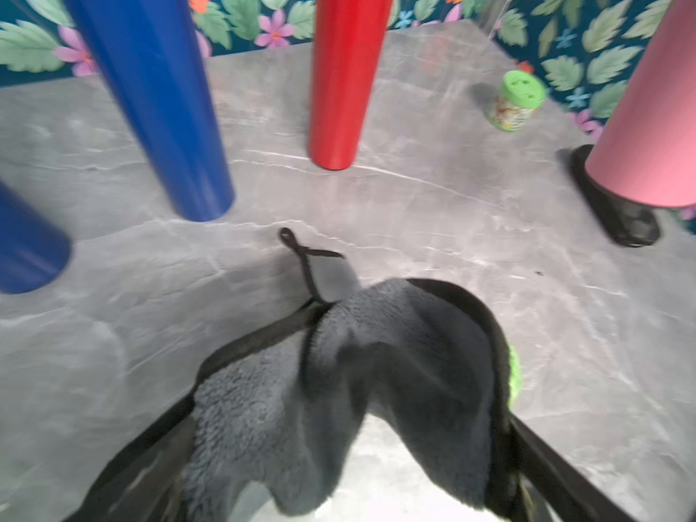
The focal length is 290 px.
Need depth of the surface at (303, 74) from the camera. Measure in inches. The camera is 17.6in from the surface at (303, 74).
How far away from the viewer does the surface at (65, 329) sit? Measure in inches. Roughly 9.7in.
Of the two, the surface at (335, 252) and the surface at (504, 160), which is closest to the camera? The surface at (335, 252) sits closer.
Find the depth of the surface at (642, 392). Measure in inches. Estimated at 12.1in.
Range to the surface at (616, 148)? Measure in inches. 7.3in.
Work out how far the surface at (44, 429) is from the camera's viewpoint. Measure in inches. Approximately 8.6in.
